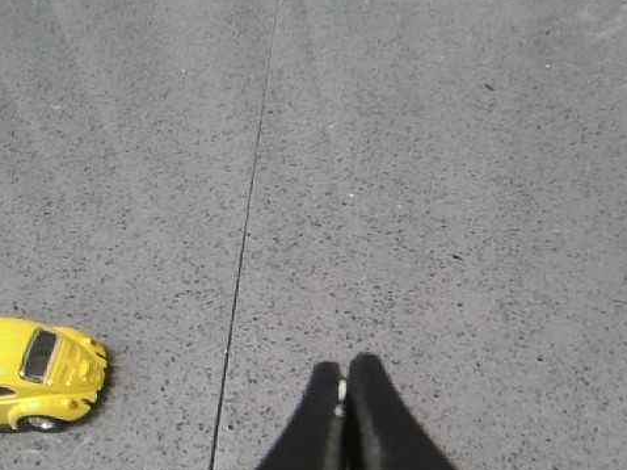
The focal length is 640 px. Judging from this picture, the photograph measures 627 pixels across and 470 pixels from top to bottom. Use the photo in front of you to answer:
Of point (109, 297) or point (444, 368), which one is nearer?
point (444, 368)

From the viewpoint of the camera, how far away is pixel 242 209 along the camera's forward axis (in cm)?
39.9

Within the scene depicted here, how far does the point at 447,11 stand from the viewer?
0.557m

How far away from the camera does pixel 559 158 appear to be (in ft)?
1.351

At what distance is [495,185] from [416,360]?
0.456 ft

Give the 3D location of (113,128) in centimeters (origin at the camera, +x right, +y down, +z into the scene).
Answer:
(-14.2, -7.6, 46.7)

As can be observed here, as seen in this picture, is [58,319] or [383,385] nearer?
[383,385]

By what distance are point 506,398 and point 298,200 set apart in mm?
174

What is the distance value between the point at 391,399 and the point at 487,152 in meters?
0.350

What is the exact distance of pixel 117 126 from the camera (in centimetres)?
46.8

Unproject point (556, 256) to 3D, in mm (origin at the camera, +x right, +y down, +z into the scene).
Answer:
(135, 12, 355)

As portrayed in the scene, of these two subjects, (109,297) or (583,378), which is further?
(109,297)

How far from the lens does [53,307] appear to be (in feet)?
1.169

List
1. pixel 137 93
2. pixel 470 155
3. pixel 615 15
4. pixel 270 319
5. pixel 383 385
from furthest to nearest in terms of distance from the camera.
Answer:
pixel 615 15, pixel 137 93, pixel 470 155, pixel 270 319, pixel 383 385

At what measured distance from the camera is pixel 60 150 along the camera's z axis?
1.484ft

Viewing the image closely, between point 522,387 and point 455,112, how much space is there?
221 millimetres

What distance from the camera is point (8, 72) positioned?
0.528 meters

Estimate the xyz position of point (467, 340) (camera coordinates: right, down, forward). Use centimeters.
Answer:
(7.7, 5.3, 32.1)

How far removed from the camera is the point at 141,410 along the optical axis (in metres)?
0.309

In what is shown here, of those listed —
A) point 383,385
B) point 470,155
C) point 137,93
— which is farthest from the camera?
point 137,93

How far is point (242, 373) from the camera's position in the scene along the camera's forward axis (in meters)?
0.318

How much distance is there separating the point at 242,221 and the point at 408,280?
0.109 meters
